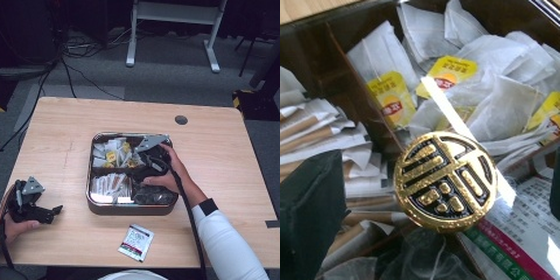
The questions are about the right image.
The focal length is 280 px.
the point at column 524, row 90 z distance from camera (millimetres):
143
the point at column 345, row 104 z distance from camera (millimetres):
175
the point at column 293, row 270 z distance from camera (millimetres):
62
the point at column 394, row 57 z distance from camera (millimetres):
166
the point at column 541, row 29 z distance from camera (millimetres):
178
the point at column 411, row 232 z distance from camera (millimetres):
111
